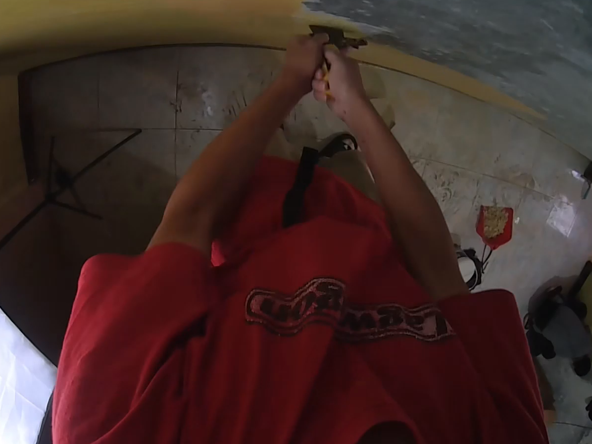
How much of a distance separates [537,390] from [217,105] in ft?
4.38

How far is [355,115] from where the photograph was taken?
0.41 metres

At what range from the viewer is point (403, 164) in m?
0.39

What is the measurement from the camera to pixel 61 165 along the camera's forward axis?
3.596ft

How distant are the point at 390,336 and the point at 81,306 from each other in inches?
10.61

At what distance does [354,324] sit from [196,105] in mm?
1201

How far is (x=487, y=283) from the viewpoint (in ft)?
5.68

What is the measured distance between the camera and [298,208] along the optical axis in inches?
14.61

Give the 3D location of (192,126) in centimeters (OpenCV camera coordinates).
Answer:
(-44.1, -42.2, 122.0)

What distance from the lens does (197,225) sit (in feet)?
1.05

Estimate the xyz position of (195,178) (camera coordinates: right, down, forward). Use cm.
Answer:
(-12.3, -5.5, 35.9)

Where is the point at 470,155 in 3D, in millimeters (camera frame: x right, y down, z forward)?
(893, -359, 1352)

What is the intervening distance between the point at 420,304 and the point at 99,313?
28.7cm

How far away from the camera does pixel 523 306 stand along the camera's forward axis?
188.8 centimetres

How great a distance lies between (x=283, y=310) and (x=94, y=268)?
0.18m

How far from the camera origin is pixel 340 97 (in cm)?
41.3

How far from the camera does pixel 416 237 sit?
370 millimetres
